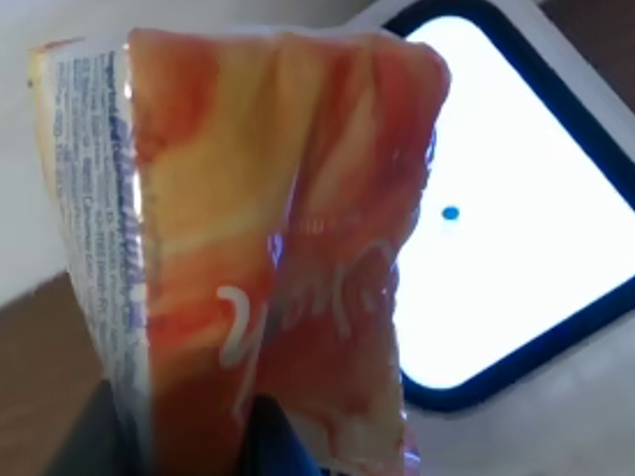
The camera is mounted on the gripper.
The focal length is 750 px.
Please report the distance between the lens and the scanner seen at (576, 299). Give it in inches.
7.0

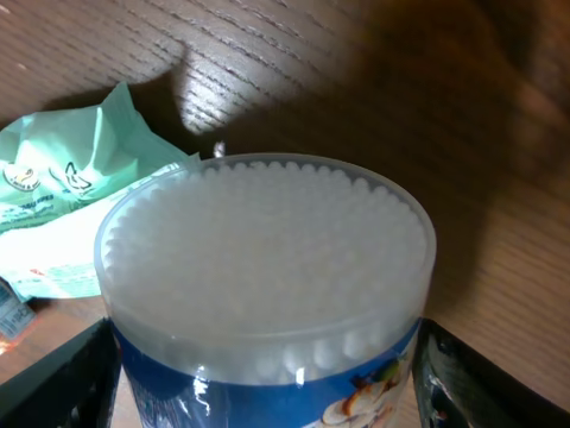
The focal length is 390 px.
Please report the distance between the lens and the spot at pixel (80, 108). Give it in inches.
4.7

